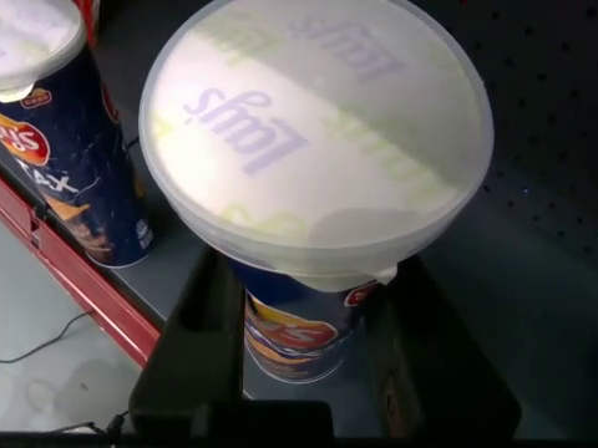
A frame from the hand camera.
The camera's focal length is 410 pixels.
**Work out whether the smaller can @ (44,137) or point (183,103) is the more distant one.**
smaller can @ (44,137)

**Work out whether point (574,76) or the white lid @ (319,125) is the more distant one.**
point (574,76)

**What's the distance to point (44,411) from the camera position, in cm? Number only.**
102

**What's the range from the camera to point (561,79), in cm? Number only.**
30

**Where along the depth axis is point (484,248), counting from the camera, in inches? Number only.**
15

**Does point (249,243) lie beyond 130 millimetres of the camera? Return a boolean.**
false

